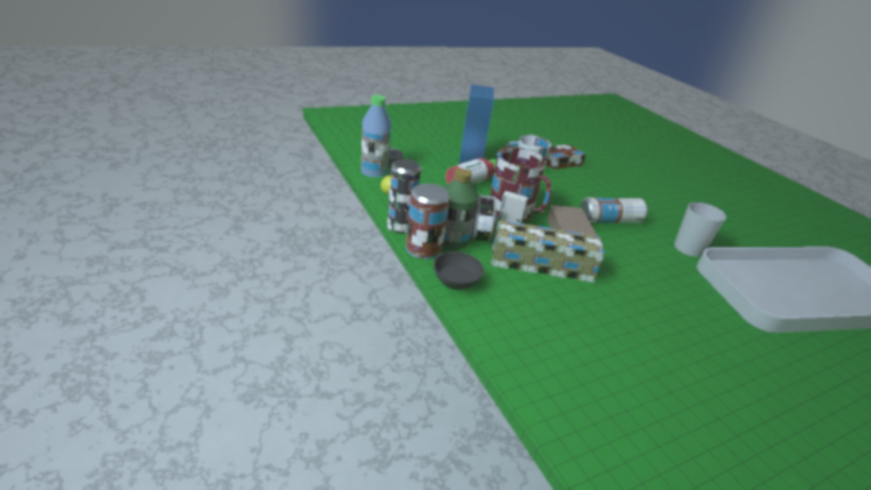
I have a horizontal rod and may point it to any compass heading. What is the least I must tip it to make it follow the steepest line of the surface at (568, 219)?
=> Approximately 1 deg
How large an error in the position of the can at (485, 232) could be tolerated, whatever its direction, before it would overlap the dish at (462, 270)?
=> Approximately 0.065 m
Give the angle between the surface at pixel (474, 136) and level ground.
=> Approximately 90 deg
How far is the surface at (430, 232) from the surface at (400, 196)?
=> Approximately 0.097 m
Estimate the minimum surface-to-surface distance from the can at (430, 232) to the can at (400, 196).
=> Approximately 0.023 m
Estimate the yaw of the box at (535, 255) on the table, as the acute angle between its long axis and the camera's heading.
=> Approximately 88 deg
